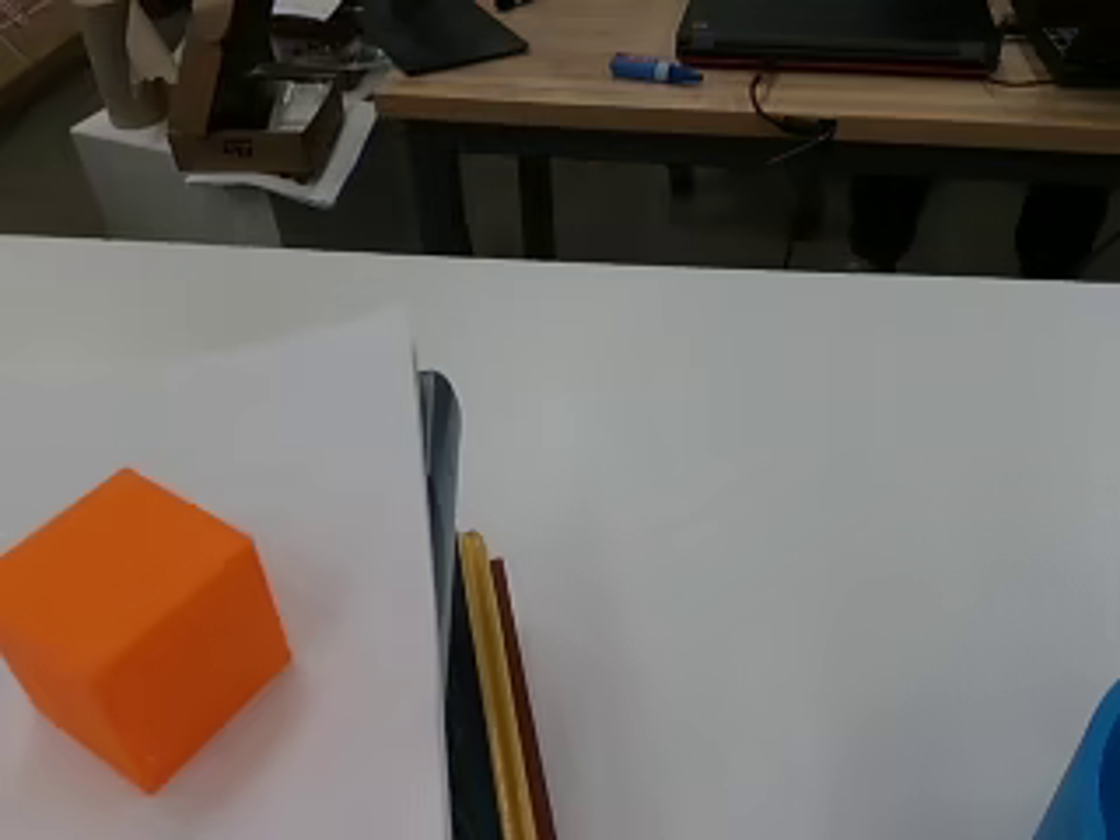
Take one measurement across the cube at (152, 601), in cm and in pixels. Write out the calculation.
True size ≈ 7.0 cm
Opposite edges: (41, 710), (229, 527)
Apparent size = sqrt((229 - 41)^2 + (710 - 527)^2) = 262 px
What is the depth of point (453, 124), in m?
1.268
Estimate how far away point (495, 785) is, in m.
0.423
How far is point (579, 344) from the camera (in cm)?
67.6
